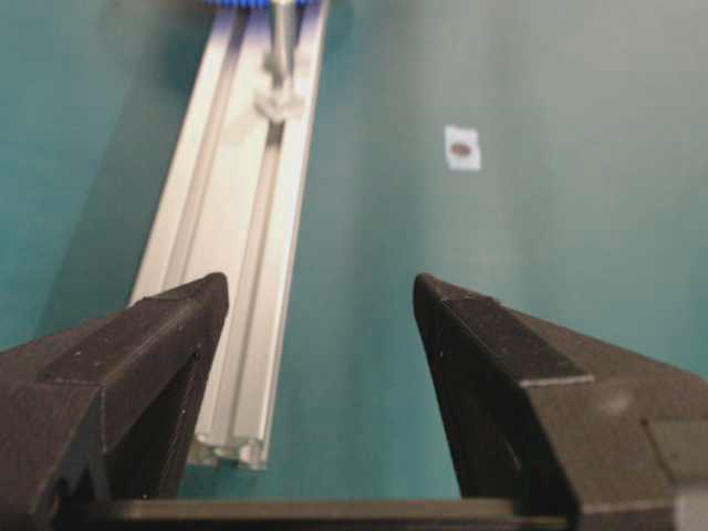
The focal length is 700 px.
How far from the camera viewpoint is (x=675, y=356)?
31.2cm

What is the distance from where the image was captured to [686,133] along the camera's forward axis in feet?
1.31

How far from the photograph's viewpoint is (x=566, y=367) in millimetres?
101

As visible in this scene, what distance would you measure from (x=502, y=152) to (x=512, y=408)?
0.978 feet

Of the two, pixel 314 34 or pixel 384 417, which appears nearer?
pixel 384 417

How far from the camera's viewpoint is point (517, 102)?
0.41 m

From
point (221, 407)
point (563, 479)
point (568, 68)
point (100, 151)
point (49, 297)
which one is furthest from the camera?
point (568, 68)

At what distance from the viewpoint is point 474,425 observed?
0.427 ft

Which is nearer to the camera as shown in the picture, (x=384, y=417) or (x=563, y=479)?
(x=563, y=479)

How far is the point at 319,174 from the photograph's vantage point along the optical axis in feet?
1.20

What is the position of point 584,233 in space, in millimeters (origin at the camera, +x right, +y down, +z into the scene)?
(121, -13, 351)

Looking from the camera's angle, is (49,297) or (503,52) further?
(503,52)

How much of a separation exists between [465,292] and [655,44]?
385 millimetres

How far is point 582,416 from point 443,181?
0.28 metres

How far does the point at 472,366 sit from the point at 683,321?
0.795 feet

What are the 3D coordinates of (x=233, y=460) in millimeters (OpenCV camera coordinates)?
(-42, 78, 274)

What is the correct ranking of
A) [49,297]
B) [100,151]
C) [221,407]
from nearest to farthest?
[221,407] < [49,297] < [100,151]

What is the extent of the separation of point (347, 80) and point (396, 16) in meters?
0.07

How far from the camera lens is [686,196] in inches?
14.59

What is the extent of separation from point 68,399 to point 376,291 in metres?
0.24

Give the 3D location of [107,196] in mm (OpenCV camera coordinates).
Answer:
(-116, -32, 350)

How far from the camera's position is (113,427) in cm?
9.7

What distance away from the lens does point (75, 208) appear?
34.4 centimetres
